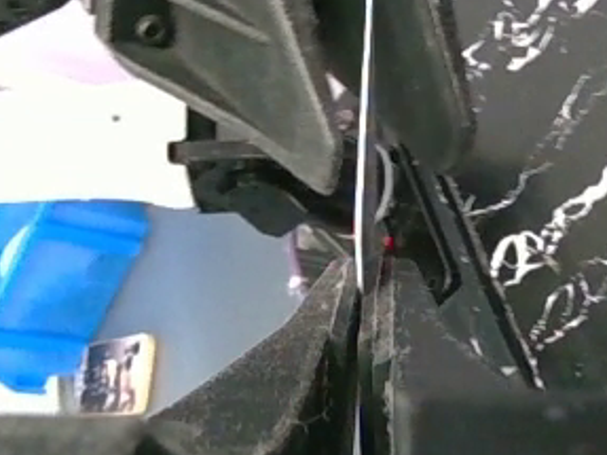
between pixel (43, 136) and pixel (388, 235) which is further from camera
=> pixel (388, 235)
between pixel (481, 185) and pixel (595, 159) which is further from camera
=> pixel (481, 185)
What's the distance to pixel (487, 185) from the camera position in cm? Roughly is fine. Digits only.
=> 47
What distance is pixel (576, 144) from the camera at in cm? Roughly is fine. Digits only.
=> 42
From where this photo was taken, how far away is pixel (580, 115) in cm? Roughly is fine. Digits only.
=> 43
Report the point-to-point distance between pixel (388, 235) and pixel (580, 115). Report lengths in cm. Roughly is fine. Digits only.
=> 15
